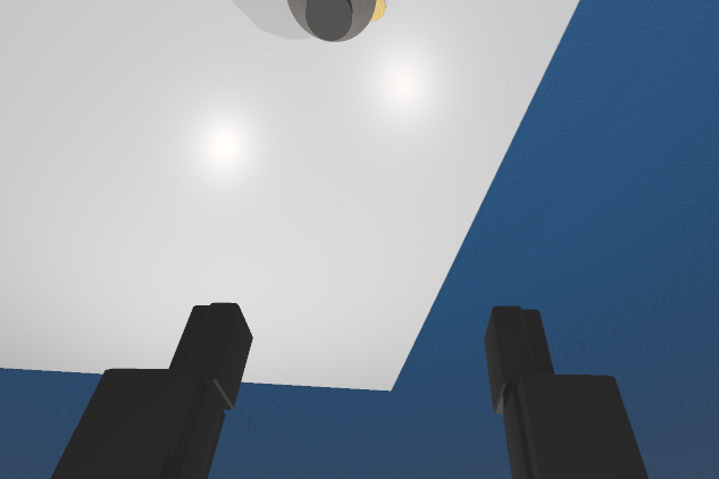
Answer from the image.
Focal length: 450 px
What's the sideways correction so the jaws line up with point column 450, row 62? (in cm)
6 cm to the right.

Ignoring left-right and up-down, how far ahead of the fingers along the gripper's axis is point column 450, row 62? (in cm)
39 cm.

